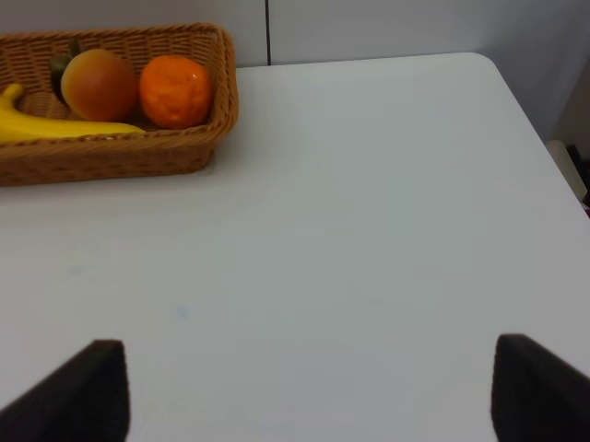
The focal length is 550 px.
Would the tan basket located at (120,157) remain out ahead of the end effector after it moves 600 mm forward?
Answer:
Nope
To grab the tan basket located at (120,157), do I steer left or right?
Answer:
Left
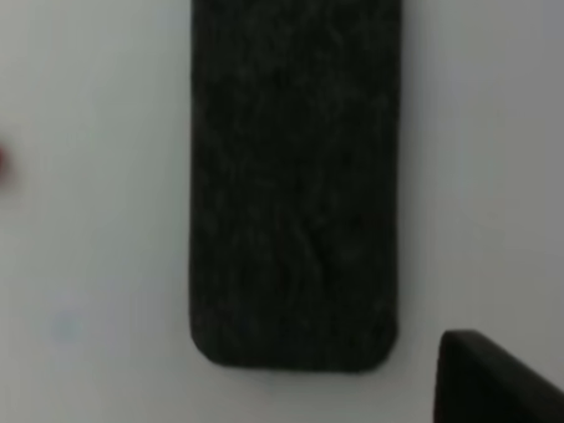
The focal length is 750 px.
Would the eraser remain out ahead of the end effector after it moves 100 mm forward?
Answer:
Nope
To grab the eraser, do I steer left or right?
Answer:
Right
